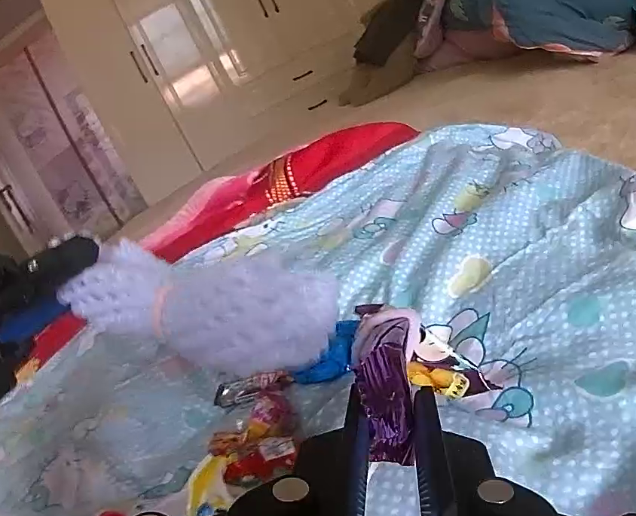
How far is the glossy wardrobe doors at (215, 19) from where the picture was taken?
A) 245 centimeters B) 120 centimeters
A) 245 centimeters
Of the purple wrapper at (388, 395) and pixel (101, 27), which sits deeper in the scene?
A) pixel (101, 27) B) the purple wrapper at (388, 395)
A) pixel (101, 27)
Am I right that pixel (327, 471) is closer to the camera than pixel (202, 25), or not?
A) No B) Yes
B) Yes
Give me the range from the camera to pixel (414, 328).
A) 65 centimeters B) 142 centimeters C) 30 centimeters D) 14 centimeters
D) 14 centimeters
For this image, determine the depth of pixel (247, 122).
A) 271 centimeters B) 93 centimeters C) 159 centimeters D) 54 centimeters
A) 271 centimeters
